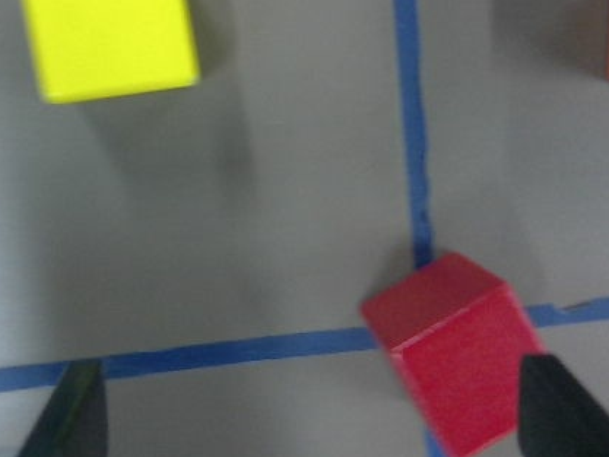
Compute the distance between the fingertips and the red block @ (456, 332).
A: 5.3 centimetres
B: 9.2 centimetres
B
